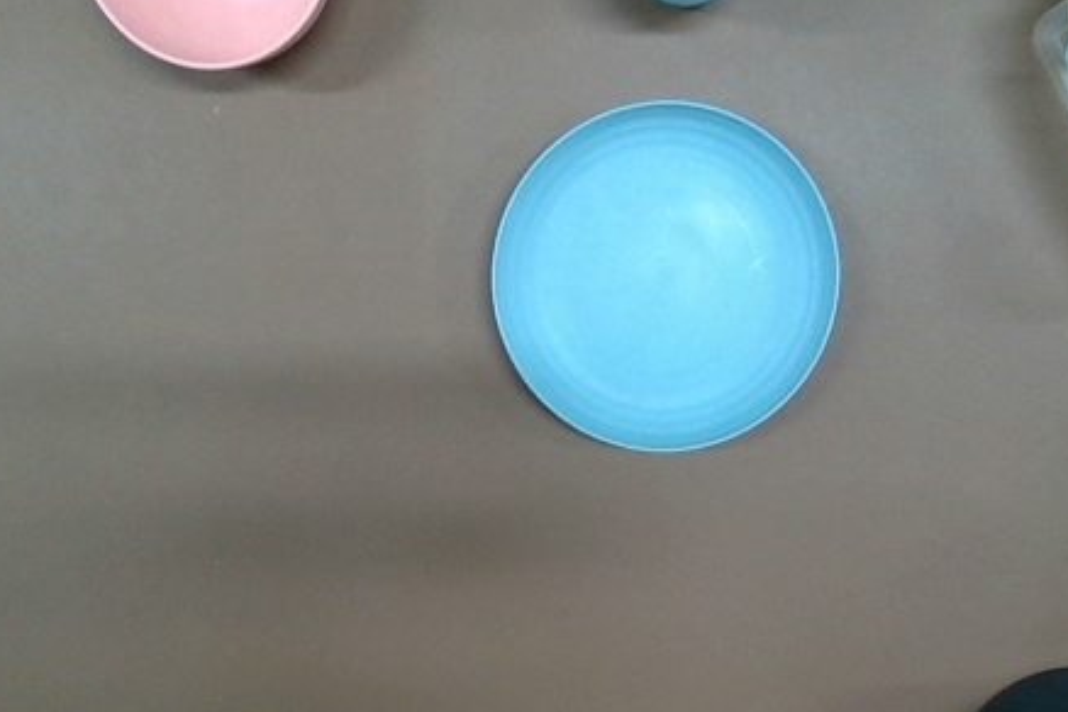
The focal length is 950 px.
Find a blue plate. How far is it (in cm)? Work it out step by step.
Pixel: (666, 245)
Opposite edges: (665, 103), (665, 449)
Span in pixels = 449 − 103 = 346 px
True span ≈ 20.0 cm
Depth = focal length × true span ÷ span in pixels = 950 × 20.0 ÷ 346 = 54.9 cm
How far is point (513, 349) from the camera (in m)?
0.56
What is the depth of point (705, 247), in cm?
55.2
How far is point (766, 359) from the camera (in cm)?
56.1
